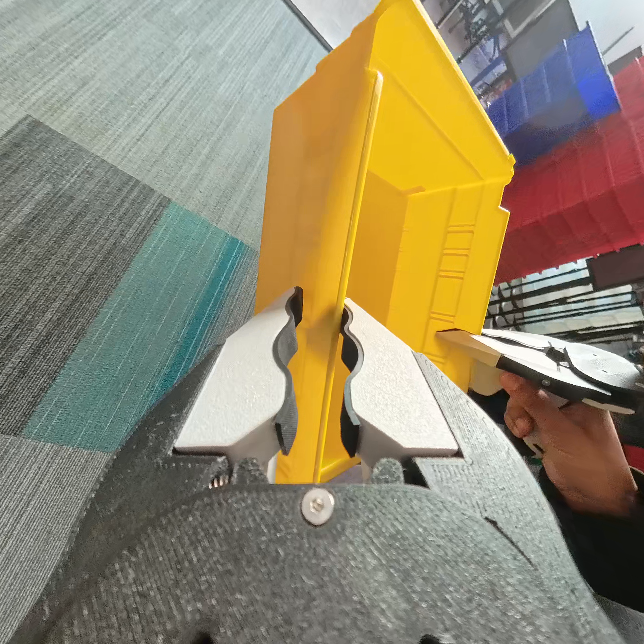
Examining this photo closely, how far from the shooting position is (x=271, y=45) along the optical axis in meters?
1.63

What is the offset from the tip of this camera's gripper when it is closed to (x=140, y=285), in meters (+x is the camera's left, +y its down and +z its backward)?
(0.651, -0.118, -0.818)

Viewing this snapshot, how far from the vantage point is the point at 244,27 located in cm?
152.7

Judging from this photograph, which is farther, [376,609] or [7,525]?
[7,525]

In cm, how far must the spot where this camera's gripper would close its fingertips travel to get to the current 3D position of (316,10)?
288.2

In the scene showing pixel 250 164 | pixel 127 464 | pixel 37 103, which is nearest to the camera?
pixel 127 464

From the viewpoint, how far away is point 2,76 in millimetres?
873

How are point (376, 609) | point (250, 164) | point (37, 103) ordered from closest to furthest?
point (376, 609)
point (37, 103)
point (250, 164)

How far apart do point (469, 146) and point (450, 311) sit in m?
0.15

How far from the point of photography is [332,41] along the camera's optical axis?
1989mm

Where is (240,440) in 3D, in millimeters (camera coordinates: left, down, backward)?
(20, 29, -65)

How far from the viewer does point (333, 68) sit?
0.442ft

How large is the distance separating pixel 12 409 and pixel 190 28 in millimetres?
1782

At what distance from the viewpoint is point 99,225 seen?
3.080 feet

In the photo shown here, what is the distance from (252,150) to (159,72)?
458 millimetres

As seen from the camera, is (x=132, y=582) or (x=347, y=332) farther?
(x=347, y=332)

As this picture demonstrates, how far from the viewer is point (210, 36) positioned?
1.38m

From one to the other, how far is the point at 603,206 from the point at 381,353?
1905 mm

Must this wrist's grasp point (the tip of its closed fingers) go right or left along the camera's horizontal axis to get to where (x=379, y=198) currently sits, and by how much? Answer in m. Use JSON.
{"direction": "right", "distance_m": 0.057}

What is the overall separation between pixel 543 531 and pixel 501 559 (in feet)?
0.04

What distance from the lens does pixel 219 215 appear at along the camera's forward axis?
1202 millimetres

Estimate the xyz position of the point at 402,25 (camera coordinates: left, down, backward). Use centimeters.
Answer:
(-3.8, -14.0, -12.8)

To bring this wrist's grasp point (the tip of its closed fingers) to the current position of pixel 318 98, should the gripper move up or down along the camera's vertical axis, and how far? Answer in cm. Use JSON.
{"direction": "up", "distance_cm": 10.5}

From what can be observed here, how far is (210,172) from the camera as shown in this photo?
1223mm

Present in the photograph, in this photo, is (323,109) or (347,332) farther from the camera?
(323,109)

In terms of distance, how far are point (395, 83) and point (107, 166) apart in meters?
1.25

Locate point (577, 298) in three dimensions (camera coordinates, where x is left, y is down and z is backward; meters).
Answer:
(-2.138, -0.198, -2.261)
